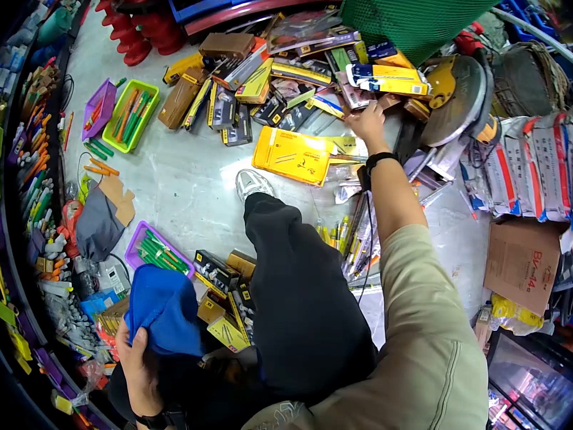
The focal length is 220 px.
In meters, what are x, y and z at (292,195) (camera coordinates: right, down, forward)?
(0.021, -0.064, 0.737)

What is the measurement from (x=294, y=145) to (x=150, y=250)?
65.0 centimetres

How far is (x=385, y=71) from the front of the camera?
20.27 inches

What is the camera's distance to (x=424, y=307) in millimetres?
204

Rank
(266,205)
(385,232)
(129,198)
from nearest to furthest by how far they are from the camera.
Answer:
(385,232) < (266,205) < (129,198)

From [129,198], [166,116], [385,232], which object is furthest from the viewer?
[129,198]

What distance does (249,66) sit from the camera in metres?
0.578

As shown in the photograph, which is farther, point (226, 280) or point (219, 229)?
point (219, 229)

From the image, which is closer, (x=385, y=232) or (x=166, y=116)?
(x=385, y=232)

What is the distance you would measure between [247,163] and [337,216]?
0.360m

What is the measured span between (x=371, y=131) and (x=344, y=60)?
0.947 ft

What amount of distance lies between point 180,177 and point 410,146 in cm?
83.2

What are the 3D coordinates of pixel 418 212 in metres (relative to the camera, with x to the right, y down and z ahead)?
(0.218, -0.004, 0.319)

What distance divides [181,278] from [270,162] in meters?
0.479

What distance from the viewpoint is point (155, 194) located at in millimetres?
727

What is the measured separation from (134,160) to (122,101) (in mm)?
284

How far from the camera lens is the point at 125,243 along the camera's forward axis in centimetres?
73.7

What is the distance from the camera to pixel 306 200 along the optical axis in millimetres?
737

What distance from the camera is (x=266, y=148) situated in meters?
0.681

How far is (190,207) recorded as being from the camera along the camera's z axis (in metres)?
0.750

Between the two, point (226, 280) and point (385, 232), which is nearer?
point (385, 232)

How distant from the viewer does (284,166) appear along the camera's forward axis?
685 millimetres

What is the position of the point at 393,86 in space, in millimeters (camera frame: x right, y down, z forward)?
(307, -376, 507)
